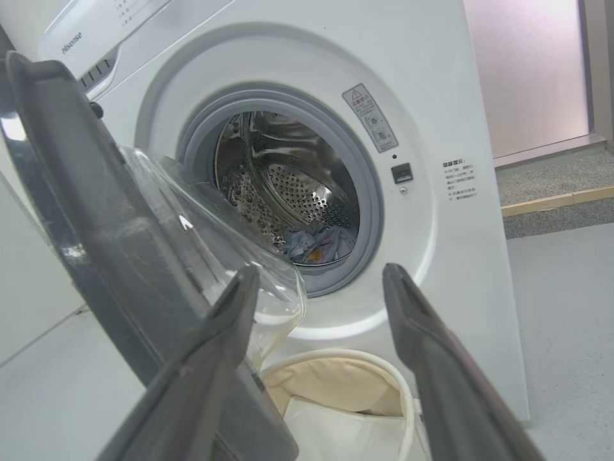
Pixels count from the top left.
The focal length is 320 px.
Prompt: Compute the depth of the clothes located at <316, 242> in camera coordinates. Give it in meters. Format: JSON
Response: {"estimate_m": 0.628}

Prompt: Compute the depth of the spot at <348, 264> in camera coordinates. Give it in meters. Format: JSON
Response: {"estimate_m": 0.480}

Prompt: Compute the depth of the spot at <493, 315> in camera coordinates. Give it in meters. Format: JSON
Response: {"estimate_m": 0.404}

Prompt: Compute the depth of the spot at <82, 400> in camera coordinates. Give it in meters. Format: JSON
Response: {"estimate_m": 1.177}

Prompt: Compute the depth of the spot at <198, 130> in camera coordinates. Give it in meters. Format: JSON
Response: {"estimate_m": 0.459}

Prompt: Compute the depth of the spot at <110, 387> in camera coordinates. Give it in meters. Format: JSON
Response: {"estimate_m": 1.177}

